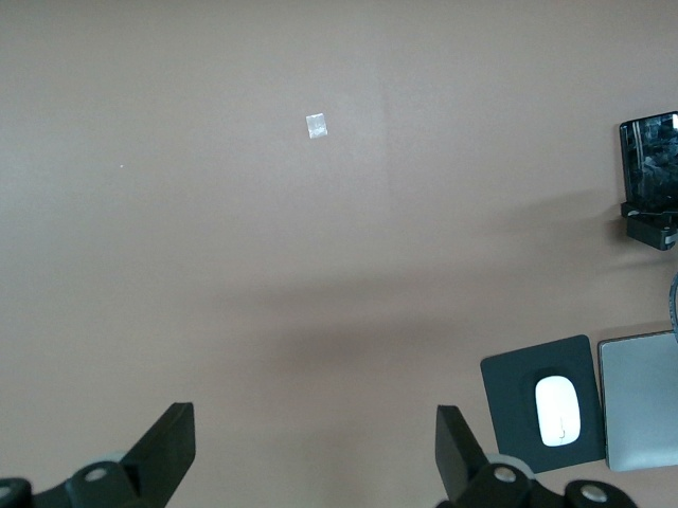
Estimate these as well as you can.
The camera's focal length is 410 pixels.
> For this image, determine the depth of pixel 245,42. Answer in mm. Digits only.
543
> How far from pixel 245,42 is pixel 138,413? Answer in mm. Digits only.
569
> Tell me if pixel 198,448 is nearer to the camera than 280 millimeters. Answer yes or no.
No.
